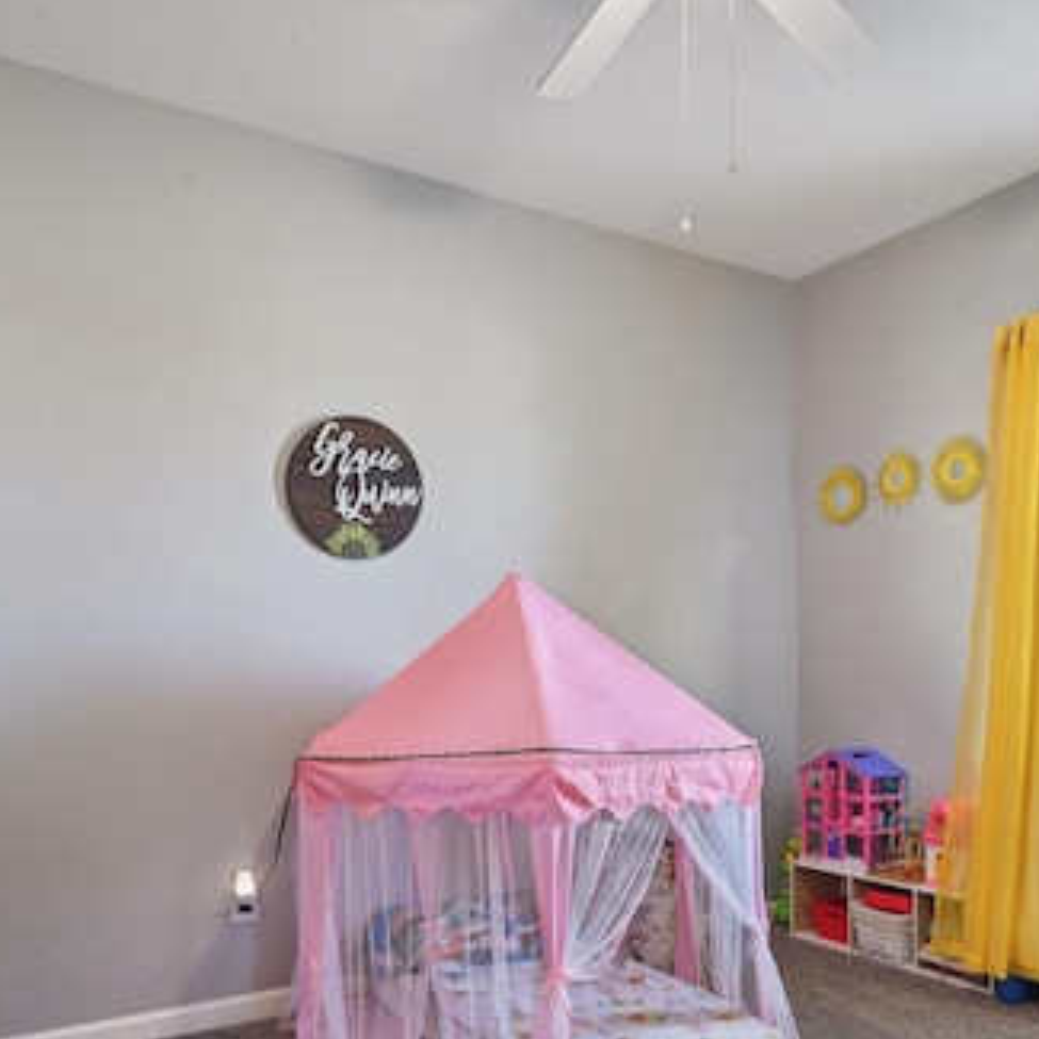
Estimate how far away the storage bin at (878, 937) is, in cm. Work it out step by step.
Endpoints: (851, 933), (915, 933)
Actual size ≈ 25.9 cm
Apparent size = 915 − 851 = 64 px
Focal length ≈ 980 px
Distance from the camera = focal length × actual size ÷ apparent size = 980 × 25.9 ÷ 64 = 396.6 cm
